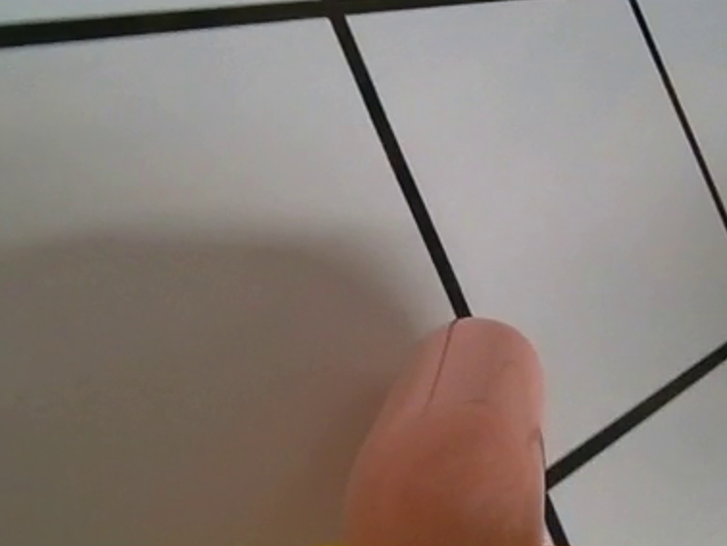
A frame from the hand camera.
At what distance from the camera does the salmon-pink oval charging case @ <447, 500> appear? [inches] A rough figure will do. It's 3 in away.
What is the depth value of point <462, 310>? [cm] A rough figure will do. Its depth is about 14 cm.
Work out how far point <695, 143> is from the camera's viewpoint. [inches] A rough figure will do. The depth is 8 in.
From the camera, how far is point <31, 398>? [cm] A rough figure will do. Roughly 10 cm.
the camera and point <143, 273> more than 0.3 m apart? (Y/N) N
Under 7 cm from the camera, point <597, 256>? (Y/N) N
